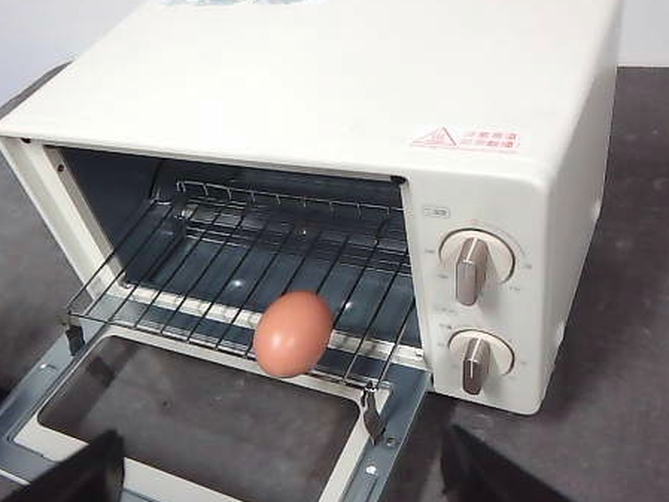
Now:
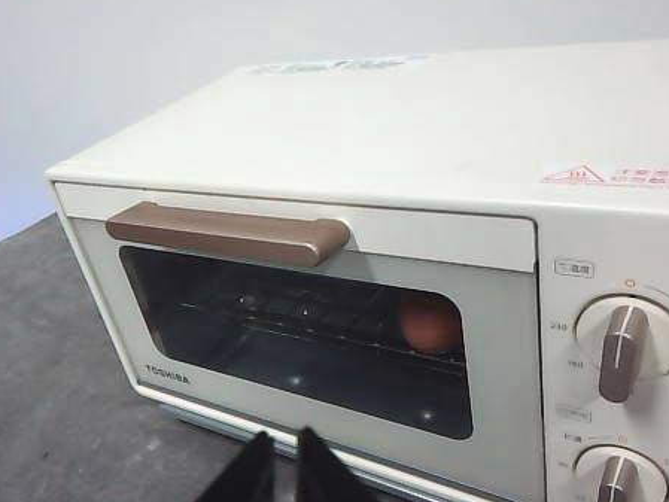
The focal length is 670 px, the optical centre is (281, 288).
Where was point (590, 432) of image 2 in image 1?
[457, 322]
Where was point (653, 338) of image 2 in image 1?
[492, 259]
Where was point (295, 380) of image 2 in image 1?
[237, 283]
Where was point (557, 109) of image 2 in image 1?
[431, 62]
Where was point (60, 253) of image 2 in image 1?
out of view
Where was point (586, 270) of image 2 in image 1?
[444, 213]
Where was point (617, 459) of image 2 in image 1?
[476, 340]
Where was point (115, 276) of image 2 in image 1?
[69, 214]
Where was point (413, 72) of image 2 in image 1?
[315, 9]
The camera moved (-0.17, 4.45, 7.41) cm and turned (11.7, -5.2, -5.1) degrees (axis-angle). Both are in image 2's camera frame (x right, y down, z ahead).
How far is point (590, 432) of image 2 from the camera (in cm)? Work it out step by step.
In image 1: (457, 322)
Lens distortion: small
Corrected for the turn = (457, 322) rotated by (-11.7, 5.2, 5.1) degrees = (521, 485)
Parallax in x = 521 − 590 = -69 px
Pixels from centre = 521 − 281 = 240 px
Depth = (focal length × move right − pixels from centre × move ahead) / parallax = (670 × (-0.17) − 240 × 7.41) / (-69) = (-113.9 − 1778.4) / (-69) = -1892.3 / (-69) = 27.4 cm
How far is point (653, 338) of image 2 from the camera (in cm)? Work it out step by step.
In image 1: (492, 259)
Lens distortion: small
Corrected for the turn = (492, 259) rotated by (-11.7, 5.2, 5.1) degrees = (561, 421)
Parallax in x = 561 − 653 = -92 px
Pixels from centre = 561 − 281 = 280 px
Depth = (focal length × move right − pixels from centre × move ahead) / parallax = (670 × (-0.17) − 280 × 7.41) / (-92) = (-113.9 − 2074.8) / (-92) = -2188.7 / (-92) = 23.8 cm
